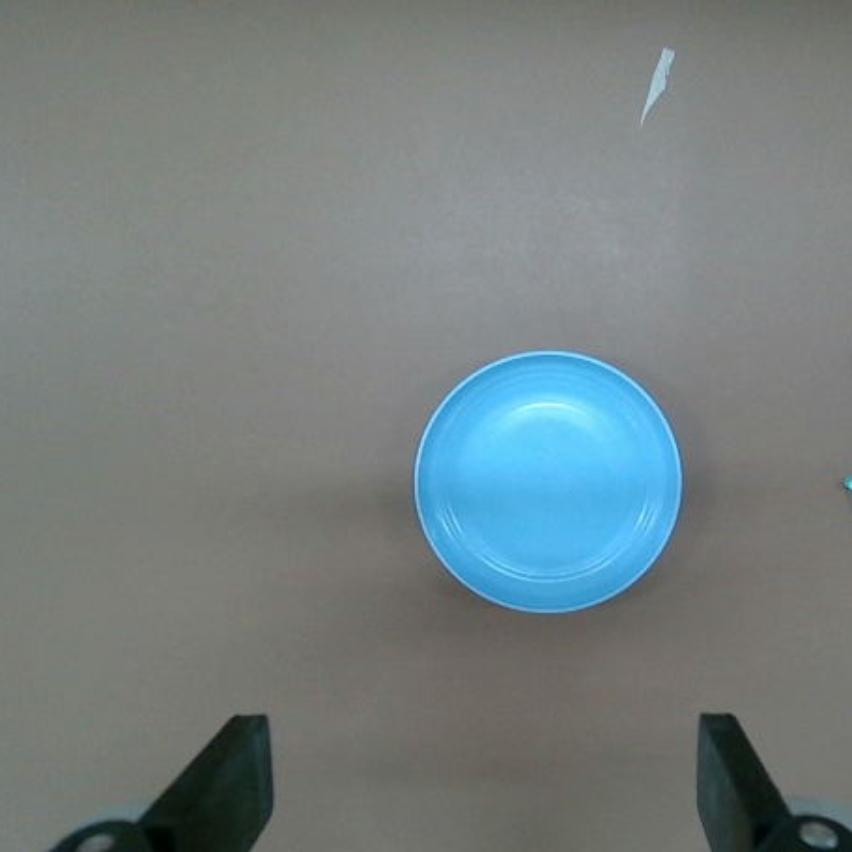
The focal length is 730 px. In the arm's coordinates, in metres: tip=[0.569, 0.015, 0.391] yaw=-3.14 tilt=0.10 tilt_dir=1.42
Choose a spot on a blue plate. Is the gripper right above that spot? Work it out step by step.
Blue plate: pixel (550, 458)
Spot straight below the gripper: (526, 444)
Error right in the picture: about 0.018 m
Error up in the picture: about -0.011 m
Picture right, in the arm's axes = (cos(yaw), sin(yaw)) = (cos(-3.14), sin(-3.14)) = (-1.000, -0.002)
Picture up, in the arm's axes = (-sin(yaw), cos(yaw)) = (0.002, -1.000)
Move = error right * picture right + error up * picture up = 0.018 * (-1.000, -0.002) + (-0.011) * (0.002, -1.000) = (-0.018, 0.011) m
Target = tip + move = (0.569, 0.015) + (-0.018, 0.011) = (0.551, 0.026) m
Length of the move = sqrt((-0.018)^2 + 0.011^2) = 0.021 m
Lined up (within 0.02 m)? 0.021 >= 0.02, so no
